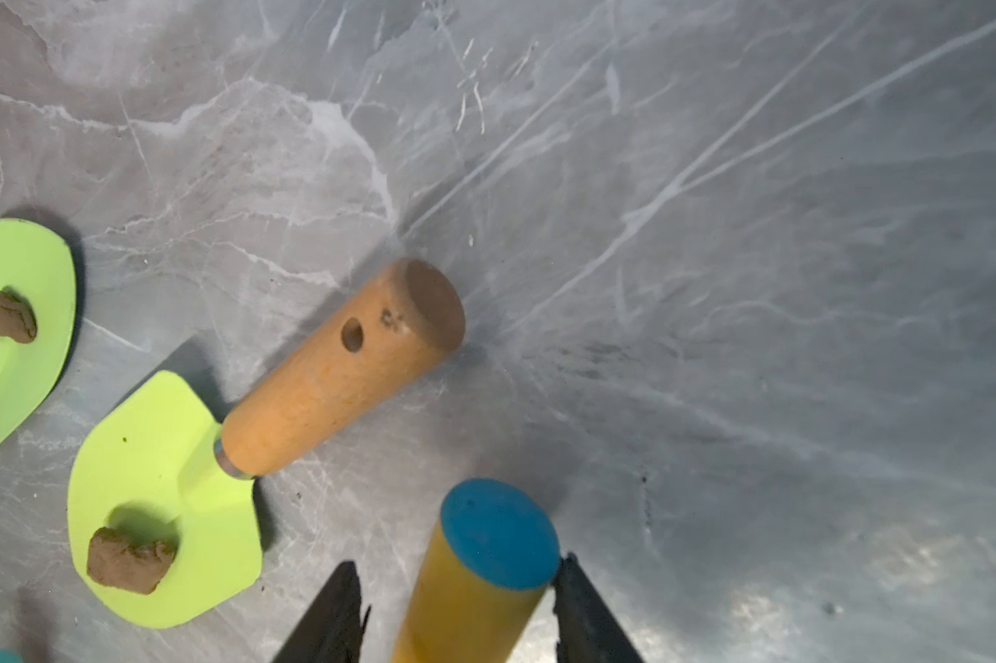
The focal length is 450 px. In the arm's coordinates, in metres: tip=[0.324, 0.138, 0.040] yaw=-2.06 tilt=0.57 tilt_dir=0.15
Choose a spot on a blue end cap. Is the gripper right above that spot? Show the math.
Blue end cap: at (499, 536)
Going straight down, the gripper lands at: (461, 586)
Gap right in the picture ≈ 0.010 m
Gap up in the picture ≈ 0.013 m
Picture right, in the arm's axes = (cos(yaw), sin(yaw)) = (cos(-2.06), sin(-2.06)) = (-0.470, -0.883)
Picture up, in the arm's axes = (-sin(yaw), cos(yaw)) = (0.883, -0.470)
Move = gap right × picture right + gap up × picture up = 0.010 × (-0.470, -0.883) + 0.013 × (0.883, -0.470) = (0.007, -0.015) m
Goal = tip + move = (0.324, 0.138) + (0.007, -0.015) = (0.331, 0.123) m
Length of the move = √(0.007² + (-0.015)²) = 0.017 m
Lined up (within 0.02 m)? 0.017 < 0.02, so yes
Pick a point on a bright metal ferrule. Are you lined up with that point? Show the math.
Bright metal ferrule: at (230, 467)
Going straight down, the gripper lands at: (461, 586)
Gap right in the picture ≈ -0.075 m
Gap up in the picture ≈ 0.012 m
Picture right, in the arm's axes = (cos(yaw), sin(yaw)) = (cos(-2.06), sin(-2.06)) = (-0.470, -0.883)
Picture up, in the arm's axes = (-sin(yaw), cos(yaw)) = (0.883, -0.470)
Move = gap right × picture right + gap up × picture up = -0.075 × (-0.470, -0.883) + 0.012 × (0.883, -0.470) = (0.046, 0.061) m
Goal = tip + move = (0.324, 0.138) + (0.046, 0.061) = (0.370, 0.199) m
Length of the move = √(0.046² + 0.061²) = 0.076 m
Lined up (within 0.02 m)? 0.076 ≥ 0.02, so no
